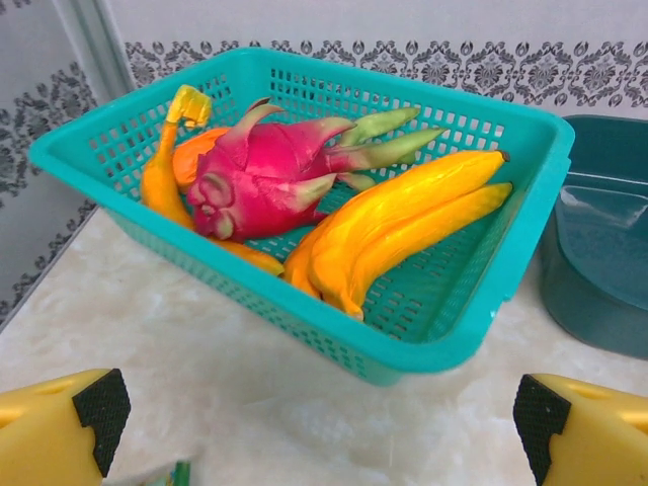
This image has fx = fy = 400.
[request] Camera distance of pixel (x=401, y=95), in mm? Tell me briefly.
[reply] The range from the camera to pixel (x=401, y=95) is 364 millimeters.
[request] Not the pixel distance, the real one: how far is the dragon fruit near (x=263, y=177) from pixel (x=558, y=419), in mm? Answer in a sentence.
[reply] A straight line from the dragon fruit near (x=263, y=177) to pixel (x=558, y=419) would be 253 millimeters long.
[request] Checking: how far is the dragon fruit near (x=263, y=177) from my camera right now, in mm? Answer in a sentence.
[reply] Looking through the camera, the dragon fruit near (x=263, y=177) is about 300 millimeters away.
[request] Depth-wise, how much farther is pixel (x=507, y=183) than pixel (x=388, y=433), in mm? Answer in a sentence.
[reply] The depth of pixel (x=507, y=183) exceeds that of pixel (x=388, y=433) by 83 millimeters.
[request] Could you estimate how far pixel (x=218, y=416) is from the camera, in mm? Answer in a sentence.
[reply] From the look of it, pixel (x=218, y=416) is 257 millimeters from the camera.
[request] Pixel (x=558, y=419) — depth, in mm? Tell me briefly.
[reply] The camera sees pixel (x=558, y=419) at a depth of 78 millimeters.
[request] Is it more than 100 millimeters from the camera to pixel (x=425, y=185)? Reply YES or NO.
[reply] YES.
